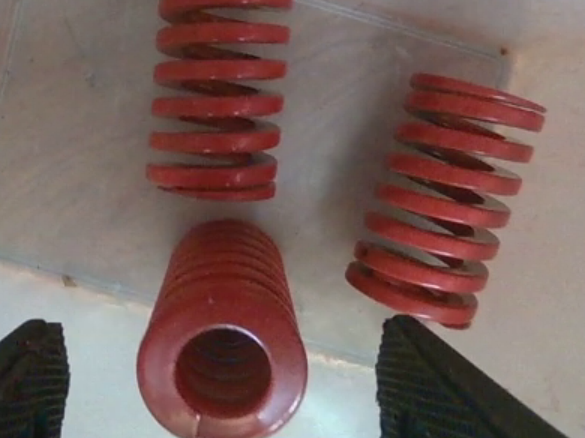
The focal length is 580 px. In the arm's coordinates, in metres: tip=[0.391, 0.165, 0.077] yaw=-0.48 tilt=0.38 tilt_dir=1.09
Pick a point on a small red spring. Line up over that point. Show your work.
Small red spring: at (221, 359)
Where the gripper would land: (224, 337)
Error right in the image ≈ -0.001 m
Error up in the image ≈ -0.007 m
Image right, in the arm's axes = (cos(yaw), sin(yaw)) = (cos(-0.48), sin(-0.48)) = (0.887, -0.462)
Image up, in the arm's axes = (-sin(yaw), cos(yaw)) = (0.462, 0.887)
Move = error right * image right + error up * image up = -0.001 * (0.887, -0.462) + (-0.007) * (0.462, 0.887) = (-0.004, -0.006) m
Target = tip + move = (0.391, 0.165) + (-0.004, -0.006) = (0.387, 0.159) m
Distance to move = sqrt((-0.004)^2 + (-0.006)^2) = 0.007 m
Lined up already (within 0.02 m)? 0.007 < 0.02, so yes
